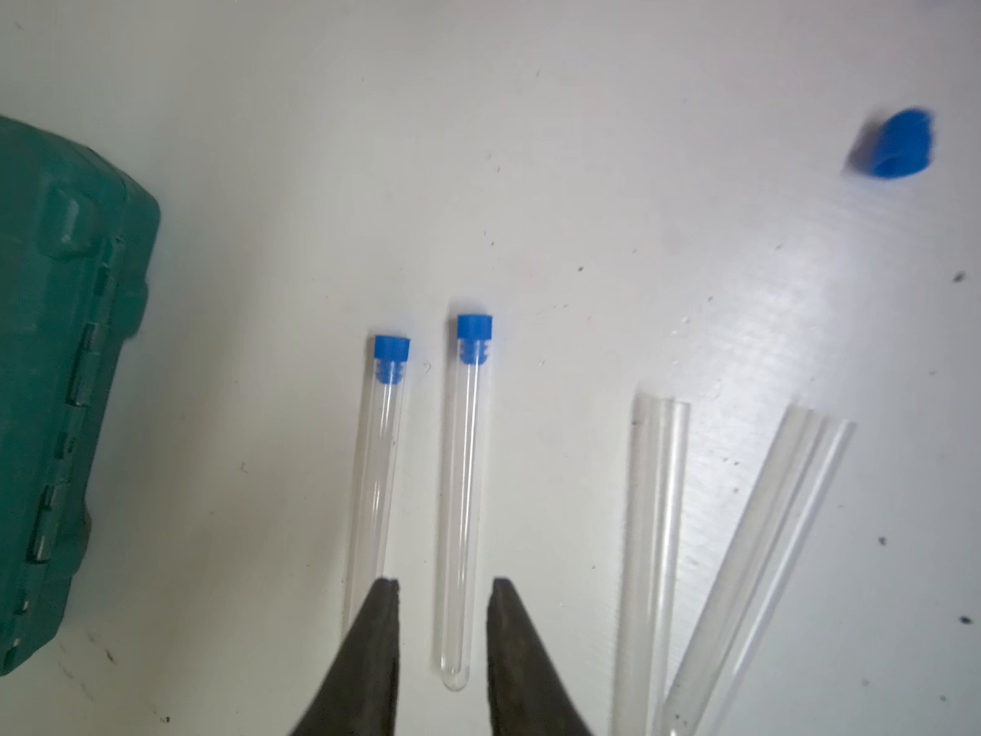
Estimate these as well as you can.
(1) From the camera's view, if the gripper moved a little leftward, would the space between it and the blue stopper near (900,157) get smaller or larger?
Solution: larger
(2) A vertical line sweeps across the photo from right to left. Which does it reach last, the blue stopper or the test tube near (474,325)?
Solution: the test tube
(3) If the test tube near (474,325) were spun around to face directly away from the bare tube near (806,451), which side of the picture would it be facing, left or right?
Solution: left
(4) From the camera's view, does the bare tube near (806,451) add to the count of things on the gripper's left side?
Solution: no
